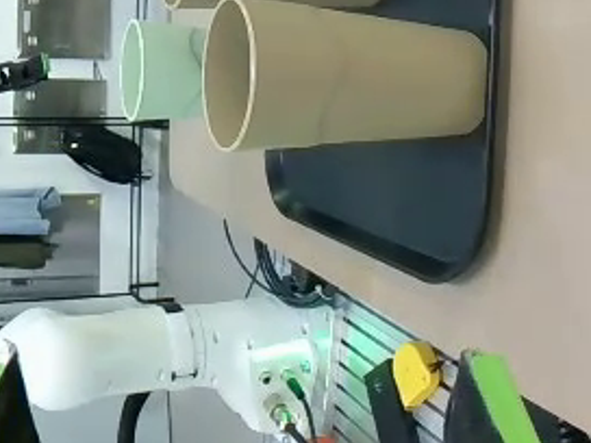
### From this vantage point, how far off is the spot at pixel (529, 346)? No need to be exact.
~442mm

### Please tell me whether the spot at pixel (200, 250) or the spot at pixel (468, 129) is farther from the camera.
the spot at pixel (200, 250)

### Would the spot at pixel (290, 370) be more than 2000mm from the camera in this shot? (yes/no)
no

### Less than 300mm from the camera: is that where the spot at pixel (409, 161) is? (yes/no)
no

